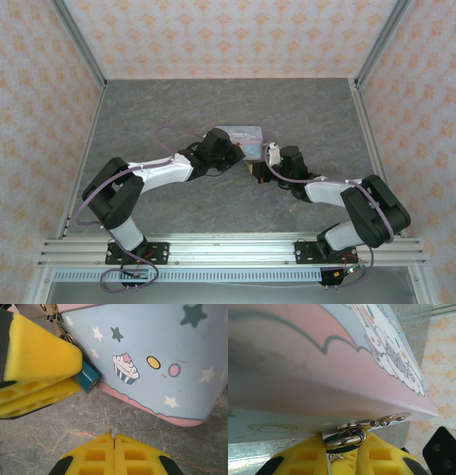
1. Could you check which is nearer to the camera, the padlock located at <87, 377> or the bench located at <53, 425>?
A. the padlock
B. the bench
A
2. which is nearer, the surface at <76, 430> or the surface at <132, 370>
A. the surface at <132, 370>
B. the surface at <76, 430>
A
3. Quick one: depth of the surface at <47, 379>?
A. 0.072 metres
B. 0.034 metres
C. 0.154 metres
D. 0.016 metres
A
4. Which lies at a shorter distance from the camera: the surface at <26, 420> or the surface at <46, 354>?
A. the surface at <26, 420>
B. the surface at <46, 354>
B
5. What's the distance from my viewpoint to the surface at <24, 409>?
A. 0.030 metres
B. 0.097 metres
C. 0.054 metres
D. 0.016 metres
B
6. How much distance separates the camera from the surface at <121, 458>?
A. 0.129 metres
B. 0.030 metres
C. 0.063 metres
C
